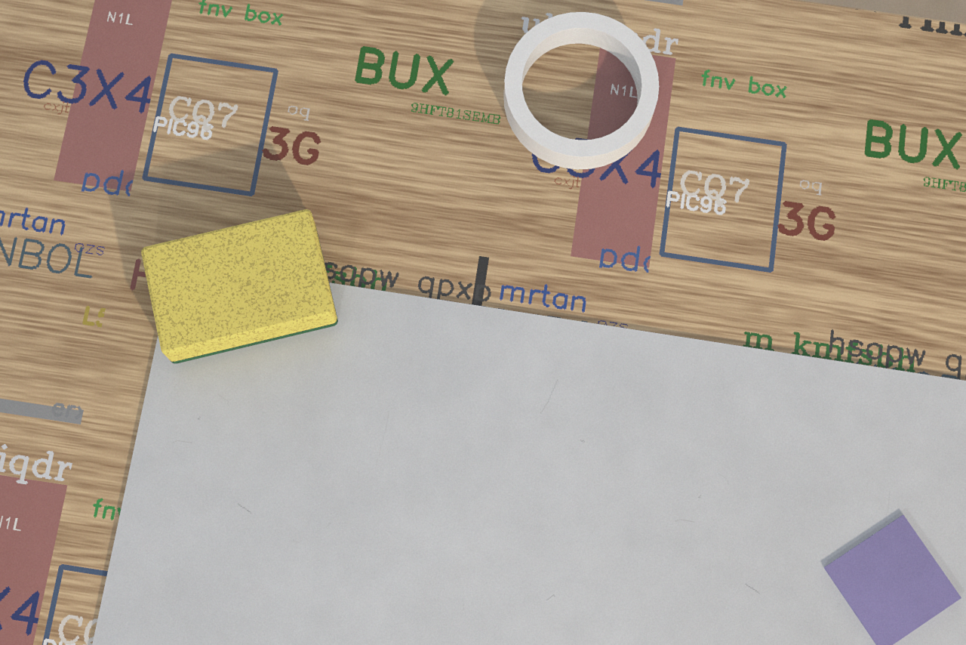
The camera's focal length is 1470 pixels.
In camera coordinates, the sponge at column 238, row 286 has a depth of 88.4 cm.
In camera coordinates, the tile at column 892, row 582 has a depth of 87.6 cm.
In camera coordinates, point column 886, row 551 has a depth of 88.0 cm.
